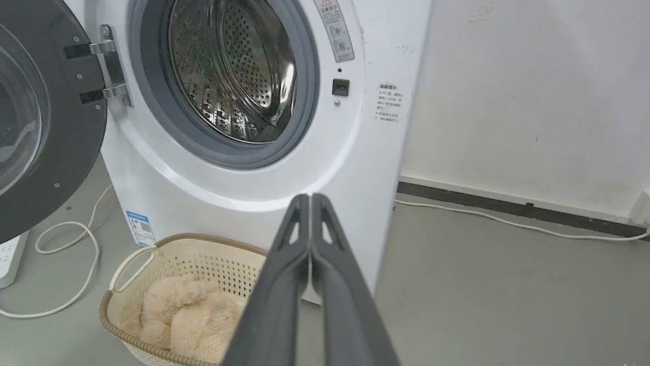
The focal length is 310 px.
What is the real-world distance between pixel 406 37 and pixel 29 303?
3.009 feet

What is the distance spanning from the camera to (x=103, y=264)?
2.419ft

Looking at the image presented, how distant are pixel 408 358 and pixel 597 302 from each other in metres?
0.48

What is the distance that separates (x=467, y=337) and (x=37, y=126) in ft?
2.73

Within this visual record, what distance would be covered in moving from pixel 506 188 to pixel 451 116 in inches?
11.09

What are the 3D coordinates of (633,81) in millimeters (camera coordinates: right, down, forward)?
(721, -237, 736)

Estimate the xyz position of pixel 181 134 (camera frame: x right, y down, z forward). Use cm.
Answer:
(-26.7, -9.1, 55.5)

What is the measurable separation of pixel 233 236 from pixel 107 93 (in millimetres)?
346

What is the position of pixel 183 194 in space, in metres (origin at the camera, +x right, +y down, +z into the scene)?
(-0.287, 0.023, 0.604)

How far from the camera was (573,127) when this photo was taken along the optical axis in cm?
82.3

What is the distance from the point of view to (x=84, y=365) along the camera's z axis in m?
0.53

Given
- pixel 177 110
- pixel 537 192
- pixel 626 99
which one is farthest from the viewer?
pixel 537 192

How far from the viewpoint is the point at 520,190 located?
943 millimetres

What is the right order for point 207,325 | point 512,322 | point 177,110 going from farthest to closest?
point 512,322
point 177,110
point 207,325

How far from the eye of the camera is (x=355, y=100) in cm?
42.3

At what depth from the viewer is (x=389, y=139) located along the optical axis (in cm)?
41.6

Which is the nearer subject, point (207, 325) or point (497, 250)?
point (207, 325)

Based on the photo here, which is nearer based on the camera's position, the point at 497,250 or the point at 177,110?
the point at 177,110

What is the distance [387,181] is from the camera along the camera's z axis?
0.45m

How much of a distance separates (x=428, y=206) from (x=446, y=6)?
56.5 centimetres

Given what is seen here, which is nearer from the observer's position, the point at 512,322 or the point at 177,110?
the point at 177,110

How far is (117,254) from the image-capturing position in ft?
2.50

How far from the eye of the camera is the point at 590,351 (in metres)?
0.62
